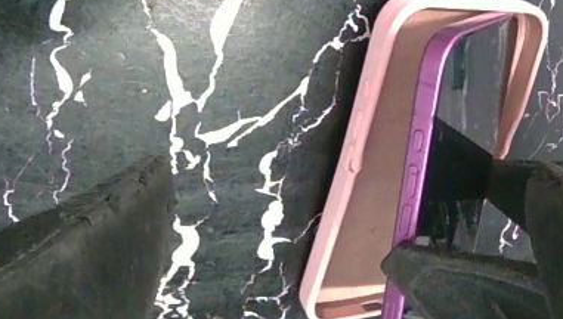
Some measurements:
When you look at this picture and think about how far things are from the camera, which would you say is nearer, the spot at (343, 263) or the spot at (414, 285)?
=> the spot at (414, 285)
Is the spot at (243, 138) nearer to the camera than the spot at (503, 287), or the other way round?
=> the spot at (503, 287)
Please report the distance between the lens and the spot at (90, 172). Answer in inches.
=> 8.5 inches
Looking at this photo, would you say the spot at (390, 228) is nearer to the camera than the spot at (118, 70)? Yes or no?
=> no
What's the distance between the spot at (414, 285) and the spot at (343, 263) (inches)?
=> 2.9 inches
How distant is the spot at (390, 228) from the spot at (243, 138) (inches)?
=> 3.3 inches
